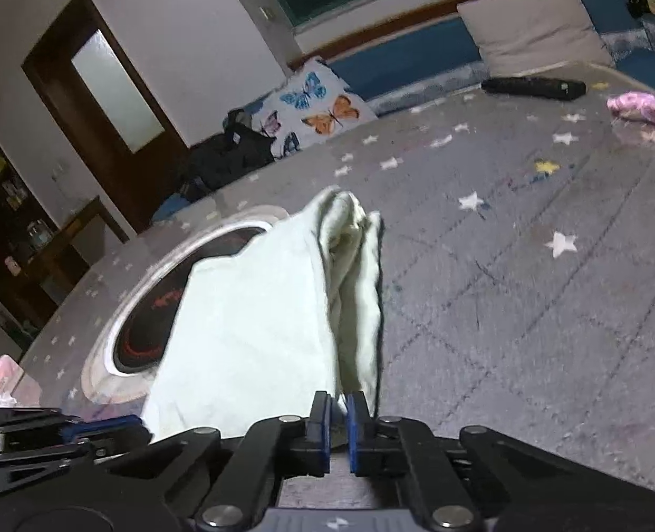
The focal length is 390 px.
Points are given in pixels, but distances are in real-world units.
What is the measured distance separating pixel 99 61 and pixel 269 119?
169.3cm

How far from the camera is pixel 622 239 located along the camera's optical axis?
0.185 meters

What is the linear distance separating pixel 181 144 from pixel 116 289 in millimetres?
1960

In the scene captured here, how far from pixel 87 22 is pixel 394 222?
9.394 feet

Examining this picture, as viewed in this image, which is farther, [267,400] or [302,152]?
[302,152]

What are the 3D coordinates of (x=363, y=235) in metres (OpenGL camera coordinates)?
(0.028, 0.023, -0.301)

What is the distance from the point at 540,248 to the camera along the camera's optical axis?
0.216 metres

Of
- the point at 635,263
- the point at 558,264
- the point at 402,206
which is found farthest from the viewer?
the point at 402,206

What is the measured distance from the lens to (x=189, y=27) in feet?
5.955

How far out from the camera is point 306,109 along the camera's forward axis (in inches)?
65.73

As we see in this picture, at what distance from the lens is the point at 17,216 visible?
2939 millimetres

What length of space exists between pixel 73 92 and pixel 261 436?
10.677 ft

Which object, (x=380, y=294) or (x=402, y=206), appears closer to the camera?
(x=380, y=294)

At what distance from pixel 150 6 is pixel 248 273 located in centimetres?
233.6

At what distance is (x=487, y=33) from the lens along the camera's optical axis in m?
1.406

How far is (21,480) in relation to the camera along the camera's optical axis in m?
0.140

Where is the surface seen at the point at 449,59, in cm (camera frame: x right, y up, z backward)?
(56.0, 98.8, -160.8)

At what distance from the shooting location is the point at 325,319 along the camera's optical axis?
185mm

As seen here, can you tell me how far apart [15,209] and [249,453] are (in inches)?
164.85

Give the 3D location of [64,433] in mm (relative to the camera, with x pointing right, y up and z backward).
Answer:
(-184, -110, -208)

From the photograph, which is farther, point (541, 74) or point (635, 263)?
point (541, 74)

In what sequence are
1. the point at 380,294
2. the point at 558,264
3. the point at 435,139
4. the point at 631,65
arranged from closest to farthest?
the point at 558,264, the point at 380,294, the point at 435,139, the point at 631,65

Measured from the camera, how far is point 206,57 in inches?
75.97
